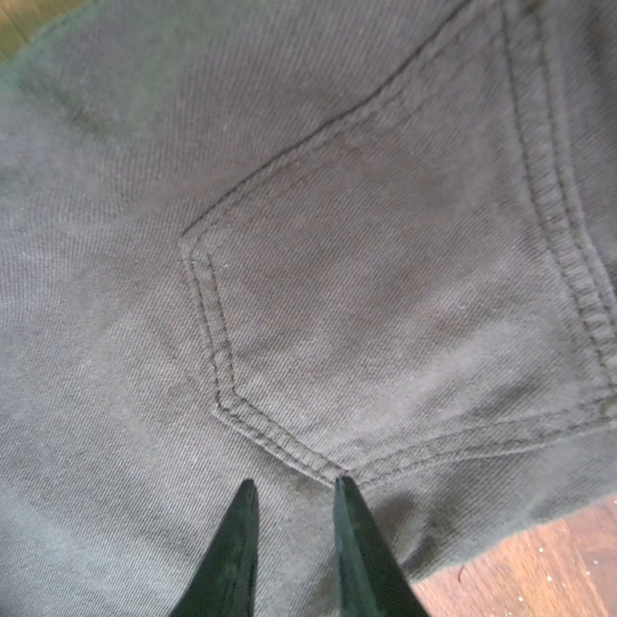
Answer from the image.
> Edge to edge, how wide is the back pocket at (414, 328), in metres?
0.127 metres.
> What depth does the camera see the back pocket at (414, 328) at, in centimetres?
12.1 centimetres.
